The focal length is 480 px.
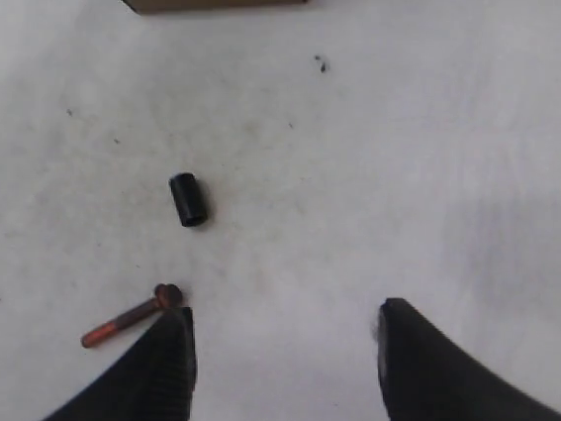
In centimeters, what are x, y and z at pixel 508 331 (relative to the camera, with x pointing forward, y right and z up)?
(23.0, 10.6, -5.6)

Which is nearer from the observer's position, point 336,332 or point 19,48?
point 336,332

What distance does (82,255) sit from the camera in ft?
0.980

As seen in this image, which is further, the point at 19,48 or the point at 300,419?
the point at 19,48

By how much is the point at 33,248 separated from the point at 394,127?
23.2cm

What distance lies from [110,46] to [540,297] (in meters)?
0.287

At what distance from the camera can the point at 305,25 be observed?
0.280 m

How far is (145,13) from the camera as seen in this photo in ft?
1.032

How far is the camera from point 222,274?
27.3 cm

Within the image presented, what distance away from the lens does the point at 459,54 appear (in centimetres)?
25.4

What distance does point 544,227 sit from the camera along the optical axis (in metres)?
0.232

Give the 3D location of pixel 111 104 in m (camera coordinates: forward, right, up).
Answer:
(0.308, -0.108, 0.068)

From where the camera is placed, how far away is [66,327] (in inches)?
11.59

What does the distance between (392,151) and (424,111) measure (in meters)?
0.027

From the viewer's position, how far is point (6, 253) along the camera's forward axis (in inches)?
12.32

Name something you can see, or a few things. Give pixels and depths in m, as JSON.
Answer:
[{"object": "white cloth", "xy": [434, 152], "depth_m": 0.251}]

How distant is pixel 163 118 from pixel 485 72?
7.25 inches
